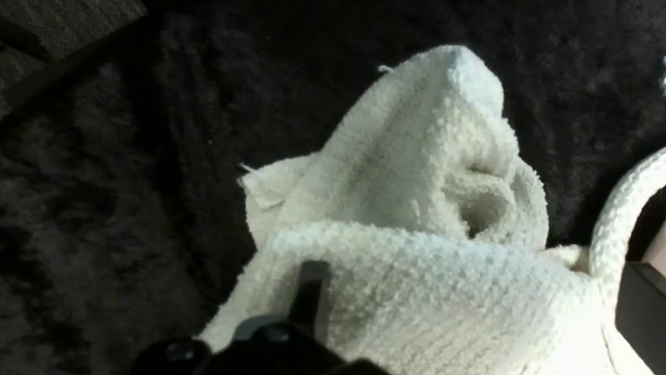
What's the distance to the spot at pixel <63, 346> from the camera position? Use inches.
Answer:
About 7.6 inches.
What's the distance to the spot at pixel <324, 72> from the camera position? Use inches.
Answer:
About 7.7 inches.
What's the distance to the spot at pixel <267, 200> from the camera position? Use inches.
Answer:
About 7.7 inches.
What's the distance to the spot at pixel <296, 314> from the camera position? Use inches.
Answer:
About 5.0 inches.
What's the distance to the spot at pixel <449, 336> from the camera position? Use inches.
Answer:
About 5.8 inches.
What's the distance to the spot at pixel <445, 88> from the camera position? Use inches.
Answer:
About 6.7 inches.
